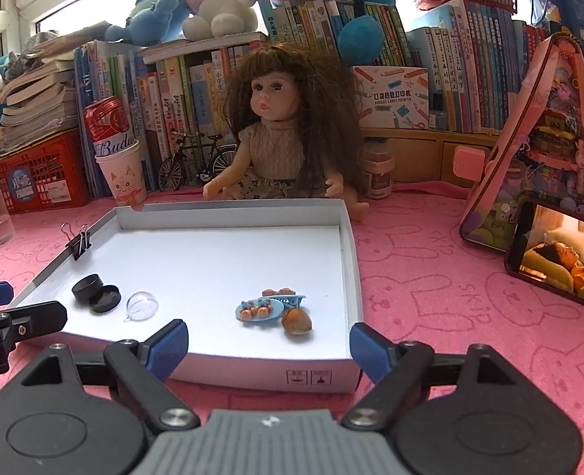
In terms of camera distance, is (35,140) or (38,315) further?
(35,140)

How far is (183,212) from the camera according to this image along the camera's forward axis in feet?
1.27

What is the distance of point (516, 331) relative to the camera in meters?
0.21

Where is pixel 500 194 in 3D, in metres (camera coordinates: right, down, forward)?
(0.225, -0.047, 0.291)

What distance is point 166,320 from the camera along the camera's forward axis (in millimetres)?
250

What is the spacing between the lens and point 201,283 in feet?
0.96

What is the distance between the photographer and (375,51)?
0.42m

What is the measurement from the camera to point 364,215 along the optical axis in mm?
385

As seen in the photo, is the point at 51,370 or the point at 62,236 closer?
the point at 51,370

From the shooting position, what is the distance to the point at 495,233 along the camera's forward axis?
305 millimetres

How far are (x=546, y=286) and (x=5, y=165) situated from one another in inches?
37.48

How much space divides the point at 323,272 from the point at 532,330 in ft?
0.67

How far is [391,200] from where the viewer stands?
1.464 feet

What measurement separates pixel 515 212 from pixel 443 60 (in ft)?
0.90

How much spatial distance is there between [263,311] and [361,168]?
0.27m

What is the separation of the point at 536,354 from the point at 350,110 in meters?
0.33

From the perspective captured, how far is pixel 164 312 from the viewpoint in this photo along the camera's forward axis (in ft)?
0.85

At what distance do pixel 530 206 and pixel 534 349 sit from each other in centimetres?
14.4

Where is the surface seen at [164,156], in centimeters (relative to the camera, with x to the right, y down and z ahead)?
(-22.6, -14.7, 53.1)

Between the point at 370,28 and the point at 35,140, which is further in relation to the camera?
the point at 35,140

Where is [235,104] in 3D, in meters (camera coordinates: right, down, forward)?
(-0.077, -0.186, 0.417)

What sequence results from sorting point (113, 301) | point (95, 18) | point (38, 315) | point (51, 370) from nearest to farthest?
point (51, 370), point (38, 315), point (113, 301), point (95, 18)

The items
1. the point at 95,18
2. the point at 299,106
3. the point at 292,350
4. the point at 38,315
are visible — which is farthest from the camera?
the point at 95,18
